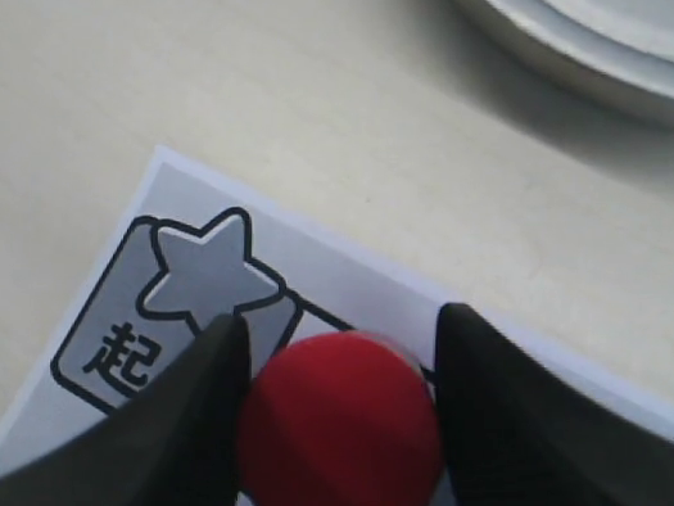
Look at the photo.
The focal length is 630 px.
Between the spot at (149, 447) and the spot at (301, 306), the one more in the foreground is the spot at (149, 447).
Between the spot at (489, 498) and the spot at (266, 68), the one more in the foreground is the spot at (489, 498).
The 3D distance between the spot at (19, 236) and the spot at (301, 306) comes to 80 millimetres.
